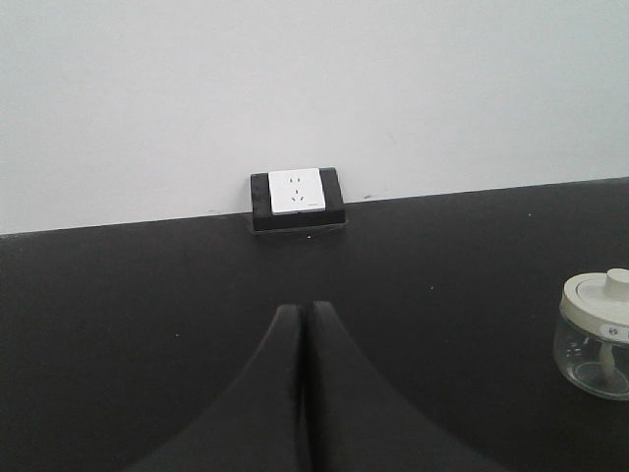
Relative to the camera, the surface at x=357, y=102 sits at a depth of 0.783 m.
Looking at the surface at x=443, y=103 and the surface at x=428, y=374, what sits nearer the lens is the surface at x=428, y=374.
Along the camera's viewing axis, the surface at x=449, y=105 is 0.801 m out.
